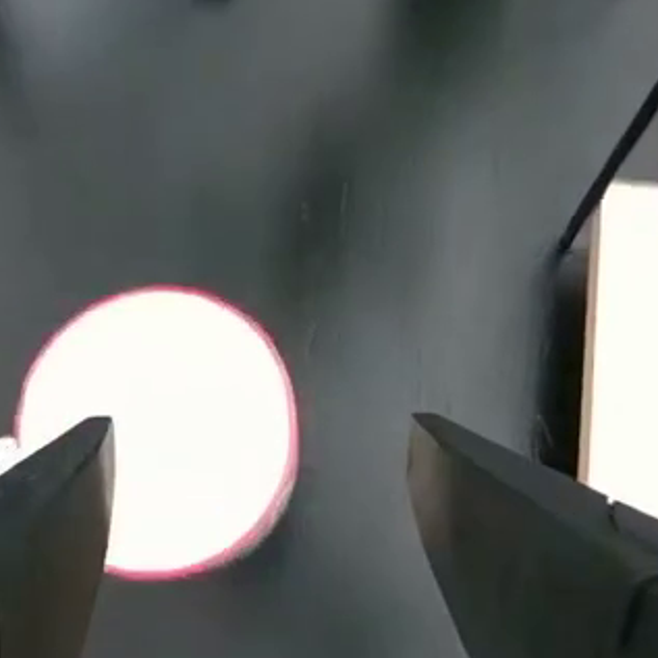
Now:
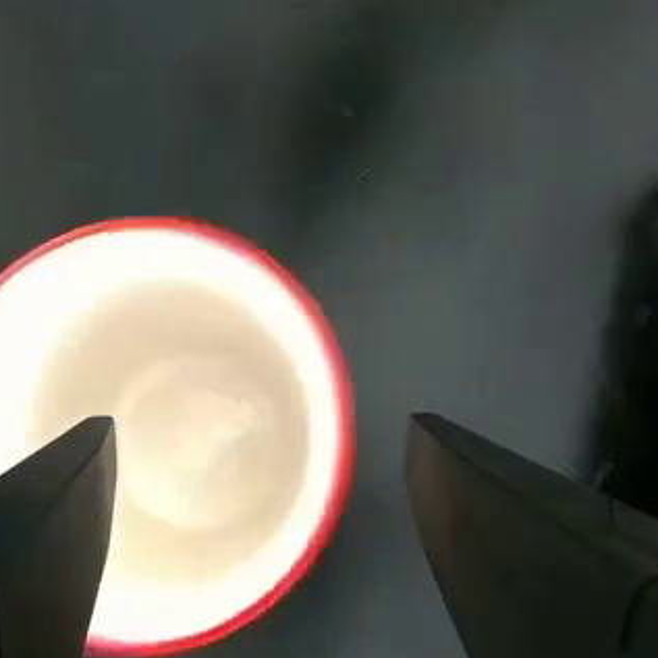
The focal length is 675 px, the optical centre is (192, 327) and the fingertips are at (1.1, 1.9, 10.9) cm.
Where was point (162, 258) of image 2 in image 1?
[175, 320]
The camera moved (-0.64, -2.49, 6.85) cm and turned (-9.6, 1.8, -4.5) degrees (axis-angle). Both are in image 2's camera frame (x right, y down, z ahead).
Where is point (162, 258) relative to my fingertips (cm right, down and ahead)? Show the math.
Same point in image 1: (175, 320)
Lens distortion: small
Corrected for the turn = (175, 320) rotated by (9.6, -1.8, 4.5) degrees = (158, 203)
Shift in y = 203 - 258 = -55 px
Pixels from centre = 203 - 327 = -124 px
Depth = (focal length × move down - pixels from centre × move ahead) / shift = (675 × (-2.49) - (-124) × 6.85) / (-55) = (-1680.75 - (-849.4)) / (-55) = -831.35 / (-55) = 15.1 cm
Right of the camera = (x - centre x) × depth / focal length = (162 - 192) × 15.1 / 675 = -0.7 cm
Down from the camera = (y - centre y) × depth / focal length = (258 - 327) × 15.1 / 675 = -1.5 cm
Offset = (right, down, depth) - fingertips = (-0.7, -1.5, 15.1) - (1.1, 1.9, 10.9) = (-1.8, -3.4, 4.2) cm
Between the fingers? no
